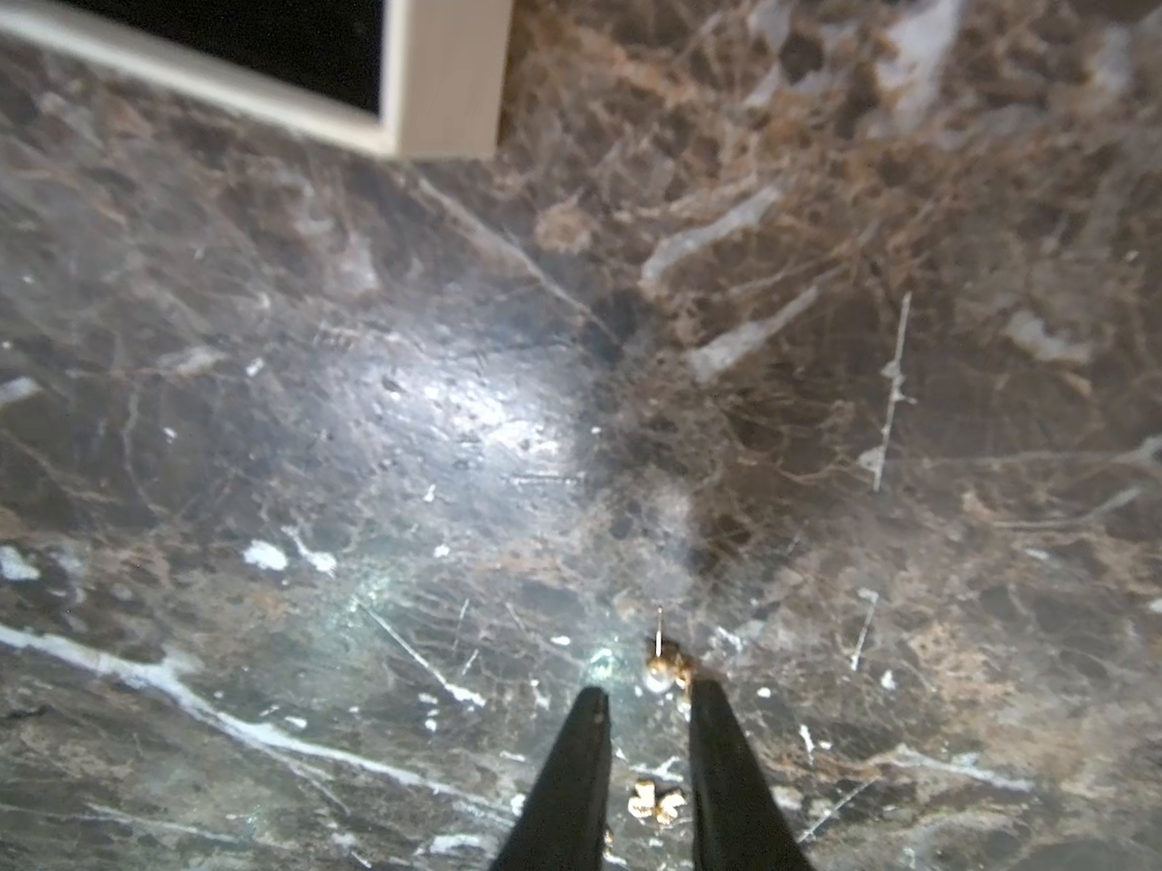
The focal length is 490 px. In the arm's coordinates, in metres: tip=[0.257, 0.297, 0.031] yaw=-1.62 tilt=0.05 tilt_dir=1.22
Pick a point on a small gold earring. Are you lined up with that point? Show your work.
Small gold earring: at (664, 668)
Spot straight below the gripper: (656, 628)
Gap right in the picture ≈ 0.002 m
Gap up in the picture ≈ -0.012 m
Picture right, in the arm's axes = (cos(yaw), sin(yaw)) = (cos(-1.62), sin(-1.62)) = (-0.049, -0.999)
Picture up, in the arm's axes = (-sin(yaw), cos(yaw)) = (0.999, -0.049)
Move = gap right × picture right + gap up × picture up = 0.002 × (-0.049, -0.999) + (-0.012) × (0.999, -0.049) = (-0.012, -0.001) m
Target = tip + move = (0.257, 0.297) + (-0.012, -0.001) = (0.245, 0.296) m
Length of the move = √((-0.012)² + (-0.001)²) = 0.012 m
Lined up (within 0.02 m)? 0.012 < 0.02, so yes
